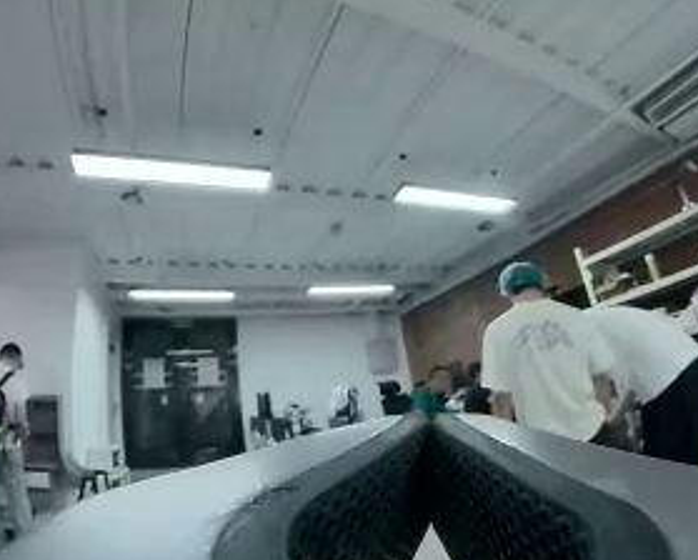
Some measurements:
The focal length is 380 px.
The spot at [291, 111] sits 2.36 meters from the camera.
The spot at [256, 268] is at a depth of 5.08 meters.
The scene depth at the spot at [526, 161] is 3.13 meters.
The distance from the spot at [526, 161] to the spot at [291, 111] is 2.17 meters.
Seen from the camera, the spot at [554, 421] lies at a depth of 1.29 meters.
The estimated depth of the spot at [143, 261] from the camera is 4.49 meters.
The z-distance from the camera to the spot at [208, 281] is 4.87 meters.
A straight line from the spot at [191, 268] to the spot at [554, 421] would be 4.49 meters long.
